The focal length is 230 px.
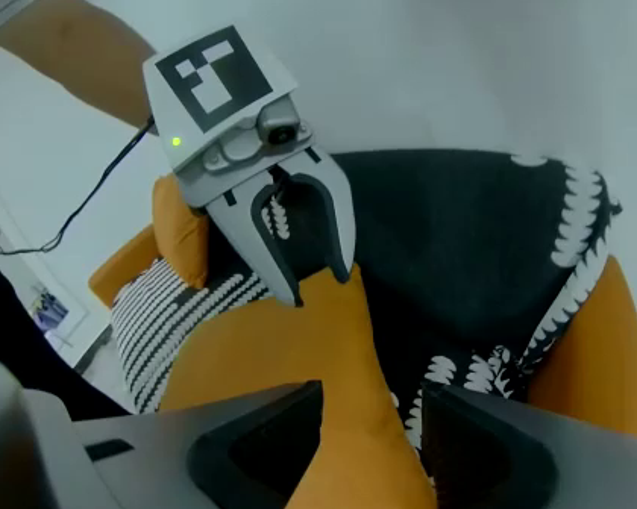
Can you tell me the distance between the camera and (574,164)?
0.169 meters

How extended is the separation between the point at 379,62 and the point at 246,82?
27.2 centimetres

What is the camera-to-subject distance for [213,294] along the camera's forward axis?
0.706 metres

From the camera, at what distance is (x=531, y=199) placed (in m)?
0.189

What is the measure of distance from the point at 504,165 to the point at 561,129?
9.6 cm

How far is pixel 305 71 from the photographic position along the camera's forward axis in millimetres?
354

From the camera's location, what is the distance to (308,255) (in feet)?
1.691

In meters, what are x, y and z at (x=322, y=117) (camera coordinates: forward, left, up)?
(0.396, 0.002, 0.254)

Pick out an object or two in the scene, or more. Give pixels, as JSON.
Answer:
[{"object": "cushion", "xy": [342, 482]}]

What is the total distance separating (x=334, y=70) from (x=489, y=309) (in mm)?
451

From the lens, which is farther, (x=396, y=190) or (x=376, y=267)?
(x=376, y=267)

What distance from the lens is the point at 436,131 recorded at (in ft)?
0.928

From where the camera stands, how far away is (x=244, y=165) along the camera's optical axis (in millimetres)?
142

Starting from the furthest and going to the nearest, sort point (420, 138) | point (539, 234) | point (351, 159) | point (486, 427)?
point (351, 159)
point (420, 138)
point (539, 234)
point (486, 427)

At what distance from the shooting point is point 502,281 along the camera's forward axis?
0.240 m

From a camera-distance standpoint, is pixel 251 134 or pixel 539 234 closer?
pixel 251 134

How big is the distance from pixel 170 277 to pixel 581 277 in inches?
45.63

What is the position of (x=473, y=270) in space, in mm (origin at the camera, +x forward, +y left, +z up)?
(268, -214, -20)
